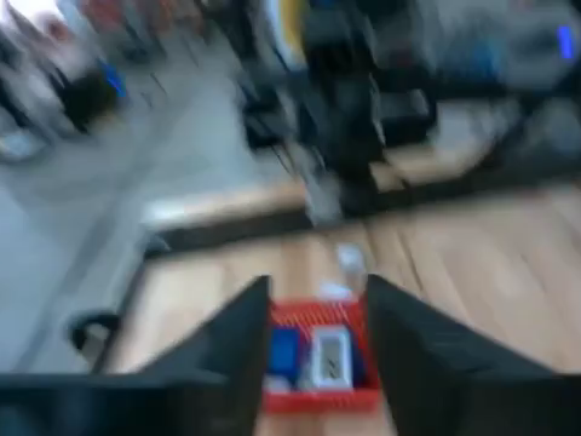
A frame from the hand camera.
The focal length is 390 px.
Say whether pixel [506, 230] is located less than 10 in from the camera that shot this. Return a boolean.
False
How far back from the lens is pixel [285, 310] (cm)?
Close to 44.1 cm.
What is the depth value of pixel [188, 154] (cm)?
It's roughly 296.7 cm from the lens.
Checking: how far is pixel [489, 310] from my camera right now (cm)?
The camera is 43.7 cm from pixel [489, 310].
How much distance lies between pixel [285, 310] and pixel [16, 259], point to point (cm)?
Estimated: 252.4 cm.
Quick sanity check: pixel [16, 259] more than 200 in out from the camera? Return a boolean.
False
